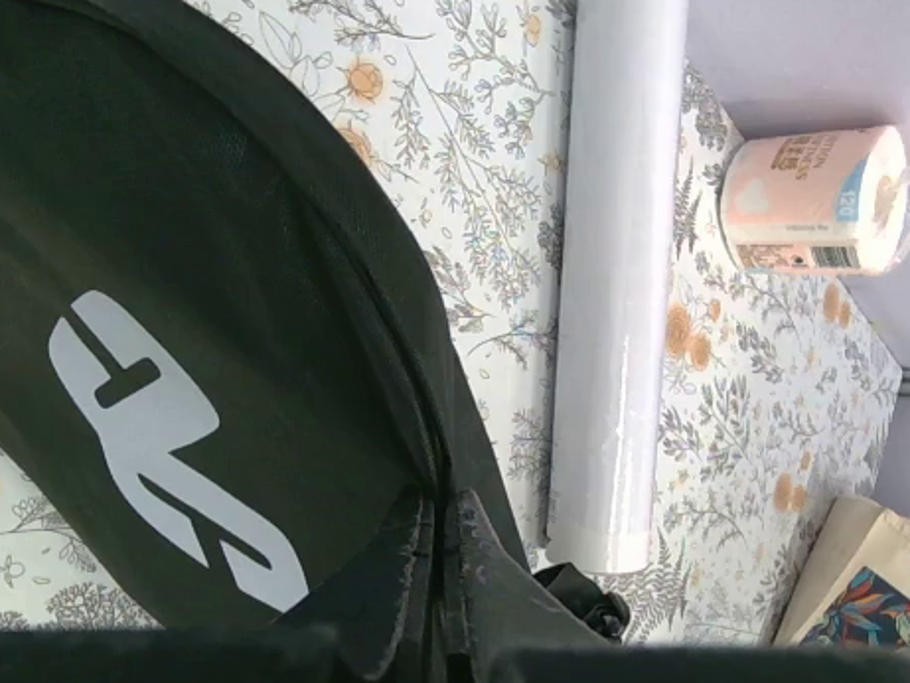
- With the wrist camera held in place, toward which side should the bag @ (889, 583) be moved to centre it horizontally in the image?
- left
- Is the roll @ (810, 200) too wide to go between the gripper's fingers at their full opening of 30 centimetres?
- no
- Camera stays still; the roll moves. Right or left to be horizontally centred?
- left
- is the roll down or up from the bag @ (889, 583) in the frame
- up
